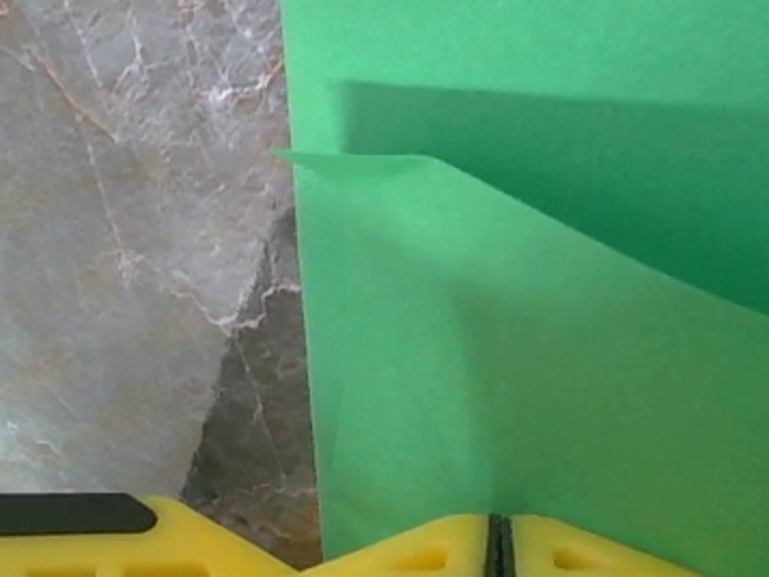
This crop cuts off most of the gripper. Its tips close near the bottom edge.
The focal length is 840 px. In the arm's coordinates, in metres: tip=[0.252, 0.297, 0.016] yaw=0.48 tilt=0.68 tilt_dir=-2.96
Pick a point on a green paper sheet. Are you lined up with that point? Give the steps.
Green paper sheet: at (737, 63)
Spot straight below the gripper: (510, 548)
Gap right in the image ~ 0.022 m
Gap up in the image ~ 0.054 m
Image right, in the arm's axes = (cos(yaw), sin(yaw)) = (cos(0.48), sin(0.48)) = (0.887, 0.462)
Image up, in the arm's axes = (-sin(yaw), cos(yaw)) = (-0.462, 0.887)
Move = gap right * image right + gap up * image up = 0.022 * (0.887, 0.462) + 0.054 * (-0.462, 0.887) = (-0.005, 0.058) m
Target = tip + move = (0.252, 0.297) + (-0.005, 0.058) = (0.247, 0.355) m
Length of the move = sqrt((-0.005)**2 + 0.058**2) = 0.058 m
Lined up (within 0.02 m)? 0.058 >= 0.02, so no
